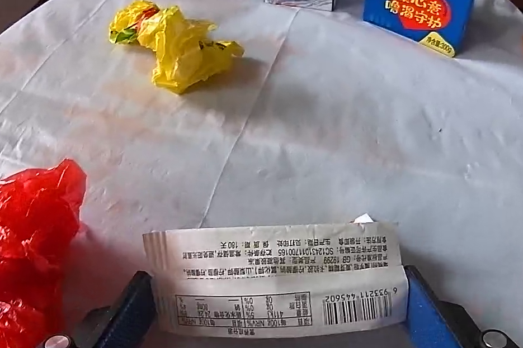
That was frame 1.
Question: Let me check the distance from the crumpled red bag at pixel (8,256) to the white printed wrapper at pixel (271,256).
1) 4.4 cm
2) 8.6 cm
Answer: 2

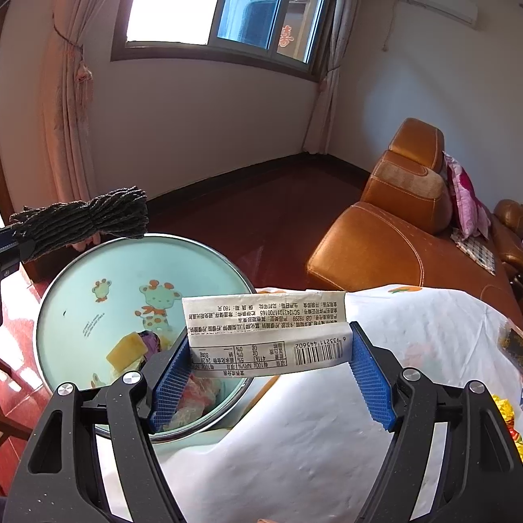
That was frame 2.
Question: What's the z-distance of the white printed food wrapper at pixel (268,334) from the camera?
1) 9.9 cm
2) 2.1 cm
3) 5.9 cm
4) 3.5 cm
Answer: 1

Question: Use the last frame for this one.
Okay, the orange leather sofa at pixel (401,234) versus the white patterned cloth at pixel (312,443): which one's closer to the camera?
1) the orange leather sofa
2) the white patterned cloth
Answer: 2

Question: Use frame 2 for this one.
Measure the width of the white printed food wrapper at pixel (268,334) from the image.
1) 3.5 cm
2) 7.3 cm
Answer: 1

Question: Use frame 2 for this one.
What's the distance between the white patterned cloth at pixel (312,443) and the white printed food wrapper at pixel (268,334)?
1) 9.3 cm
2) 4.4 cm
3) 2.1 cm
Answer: 1

